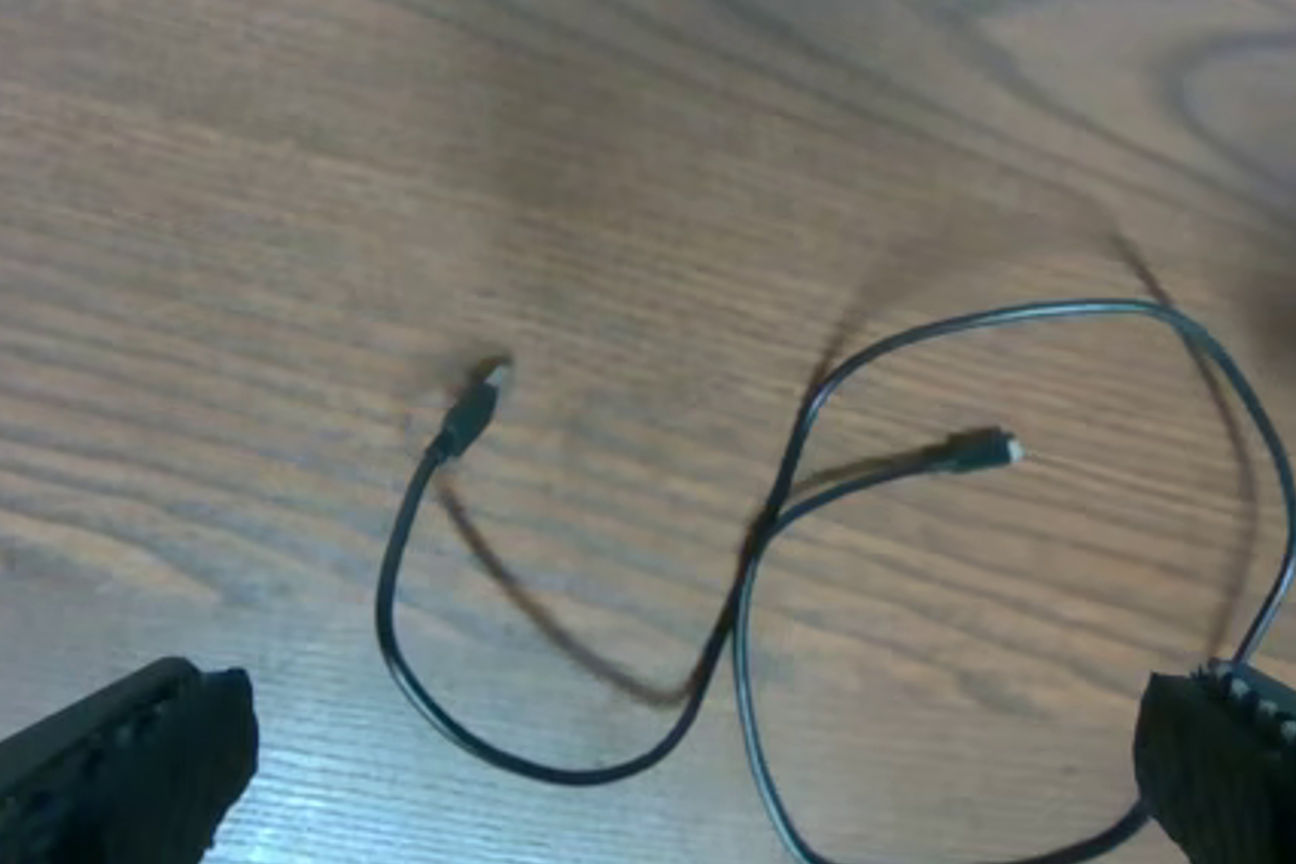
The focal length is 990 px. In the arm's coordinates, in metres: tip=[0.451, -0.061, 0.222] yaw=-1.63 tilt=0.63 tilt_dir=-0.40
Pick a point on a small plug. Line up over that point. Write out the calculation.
Small plug: pixel (470, 415)
Where the gripper would land: (529, 565)
Error right in the picture ≈ -0.021 m
Error up in the picture ≈ 0.047 m
Picture right, in the arm's axes = (cos(yaw), sin(yaw)) = (cos(-1.63), sin(-1.63)) = (-0.059, -0.998)
Picture up, in the arm's axes = (-sin(yaw), cos(yaw)) = (0.998, -0.059)
Move = error right × picture right + error up × picture up = -0.021 × (-0.059, -0.998) + 0.047 × (0.998, -0.059) = (0.048, 0.018) m
Goal = tip + move = (0.451, -0.061) + (0.048, 0.018) = (0.499, -0.043) m
Distance to move = √(0.048² + 0.018²) = 0.051 m
Already lined up (within 0.02 m)? 0.051 ≥ 0.02, so no
